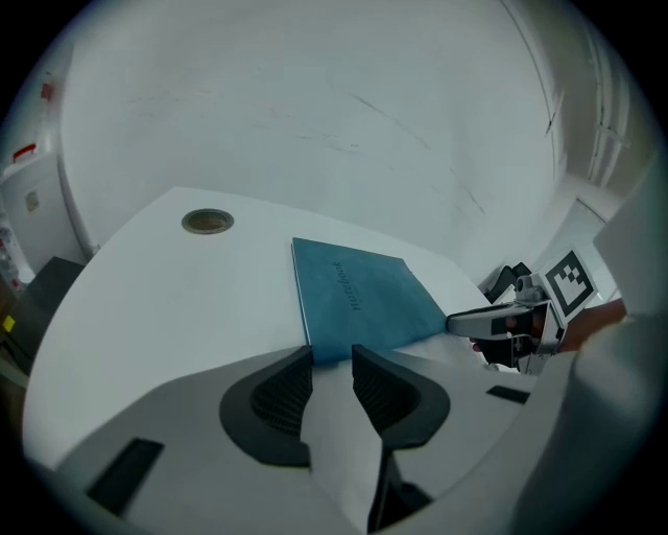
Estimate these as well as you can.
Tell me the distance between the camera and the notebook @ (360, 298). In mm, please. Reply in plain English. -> The depth is 148 millimeters.
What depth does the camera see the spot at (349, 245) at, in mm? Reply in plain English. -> Around 275 millimeters.
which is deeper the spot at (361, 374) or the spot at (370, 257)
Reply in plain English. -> The more distant is the spot at (370, 257).
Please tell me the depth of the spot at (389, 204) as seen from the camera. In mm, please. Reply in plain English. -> Its depth is about 568 millimeters.
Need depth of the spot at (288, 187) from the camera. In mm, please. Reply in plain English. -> 444 millimeters or so.
